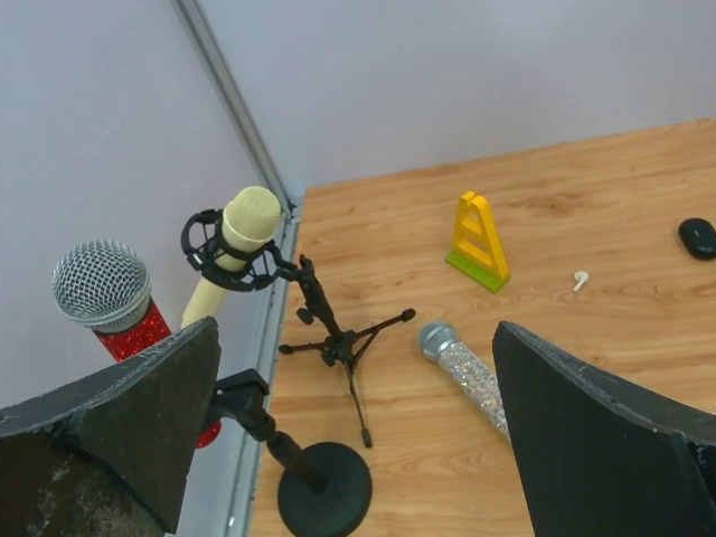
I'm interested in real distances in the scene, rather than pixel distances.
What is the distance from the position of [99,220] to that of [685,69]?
841mm

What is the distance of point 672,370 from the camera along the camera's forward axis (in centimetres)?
53.9

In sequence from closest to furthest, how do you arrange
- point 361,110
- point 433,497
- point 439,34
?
point 433,497 → point 439,34 → point 361,110

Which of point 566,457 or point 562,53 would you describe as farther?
point 562,53

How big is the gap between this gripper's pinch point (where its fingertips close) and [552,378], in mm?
62

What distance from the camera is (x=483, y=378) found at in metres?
0.549

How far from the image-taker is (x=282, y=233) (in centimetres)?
89.9

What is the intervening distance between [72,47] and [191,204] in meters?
0.225

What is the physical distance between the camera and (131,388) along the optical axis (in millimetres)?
92

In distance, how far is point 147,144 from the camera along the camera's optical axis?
572 millimetres

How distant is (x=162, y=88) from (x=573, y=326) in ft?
1.978

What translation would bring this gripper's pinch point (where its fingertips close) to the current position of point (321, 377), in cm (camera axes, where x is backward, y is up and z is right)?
(-50.1, -12.8, -4.8)

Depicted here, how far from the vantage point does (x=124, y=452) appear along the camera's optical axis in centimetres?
8.9

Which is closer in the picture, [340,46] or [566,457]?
[566,457]

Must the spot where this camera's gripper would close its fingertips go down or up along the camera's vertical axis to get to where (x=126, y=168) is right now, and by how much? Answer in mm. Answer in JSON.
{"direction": "up", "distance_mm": 129}

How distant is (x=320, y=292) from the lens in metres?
0.524

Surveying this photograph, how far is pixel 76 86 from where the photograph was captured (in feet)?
1.554

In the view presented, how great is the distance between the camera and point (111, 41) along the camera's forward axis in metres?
0.532

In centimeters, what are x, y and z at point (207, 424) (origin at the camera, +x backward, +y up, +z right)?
(-38.4, -12.5, -12.0)

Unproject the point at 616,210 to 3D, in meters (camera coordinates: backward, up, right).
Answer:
(-0.708, 0.085, 0.381)

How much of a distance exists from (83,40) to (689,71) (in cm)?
82.8

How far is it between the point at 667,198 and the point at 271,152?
0.644 metres

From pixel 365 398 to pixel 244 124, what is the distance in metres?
0.495

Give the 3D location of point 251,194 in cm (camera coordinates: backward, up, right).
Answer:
(-42.7, 6.5, -9.4)

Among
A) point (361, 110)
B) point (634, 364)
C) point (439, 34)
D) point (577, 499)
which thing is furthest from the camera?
point (361, 110)

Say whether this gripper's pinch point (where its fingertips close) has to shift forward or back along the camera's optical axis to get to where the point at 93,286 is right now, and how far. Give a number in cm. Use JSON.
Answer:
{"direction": "forward", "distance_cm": 11.4}

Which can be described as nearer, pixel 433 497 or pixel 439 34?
pixel 433 497
